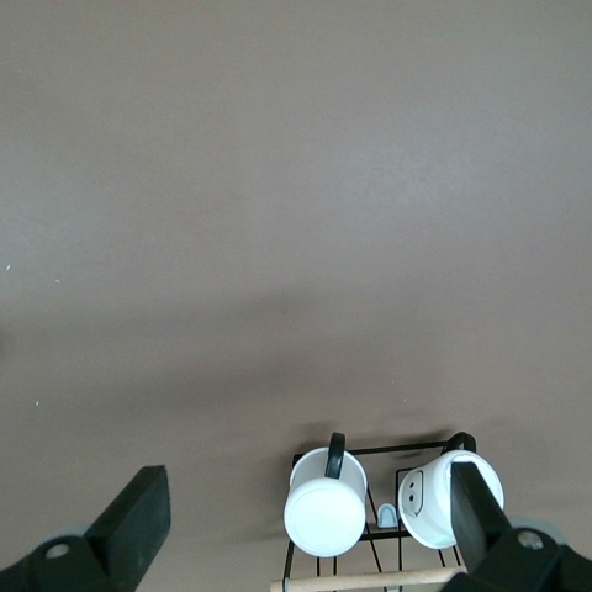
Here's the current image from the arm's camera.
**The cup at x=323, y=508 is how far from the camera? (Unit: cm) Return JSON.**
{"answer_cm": 50.1}

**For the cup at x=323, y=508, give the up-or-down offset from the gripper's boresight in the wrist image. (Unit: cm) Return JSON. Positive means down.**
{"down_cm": 20.0}

